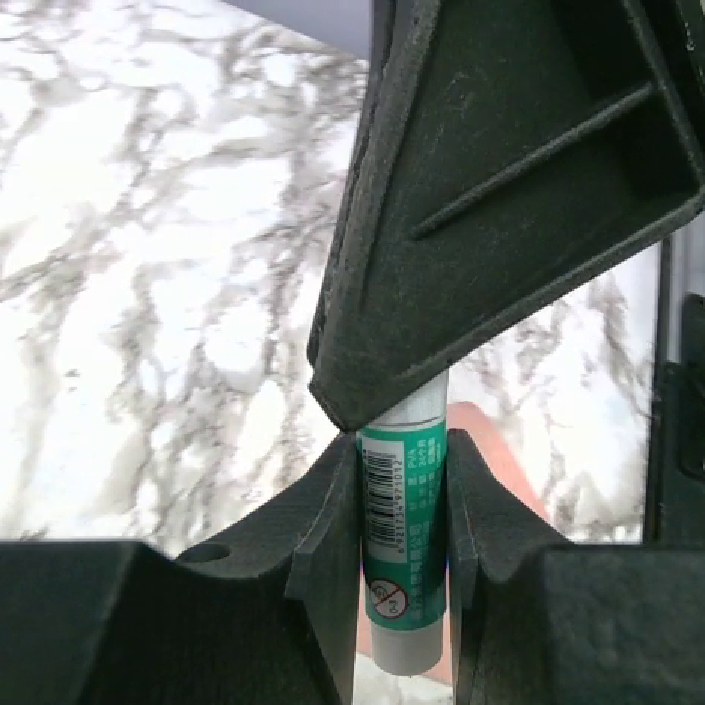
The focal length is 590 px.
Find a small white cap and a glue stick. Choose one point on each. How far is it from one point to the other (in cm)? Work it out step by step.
Small white cap: pixel (407, 659), depth ≈ 5.6 cm
Glue stick: pixel (404, 445), depth ≈ 11.7 cm
Gap in the image plane ≈ 1.3 cm
Depth gap = 11.7 - 5.6 = 6.1 cm
Straight-line distance = sqrt(gap in the image plane^2 + depth gap^2) = sqrt(1.3^2 + 6.1^2) = 6.2 cm
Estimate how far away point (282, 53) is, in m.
0.62
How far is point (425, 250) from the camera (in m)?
0.11
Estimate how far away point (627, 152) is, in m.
0.11
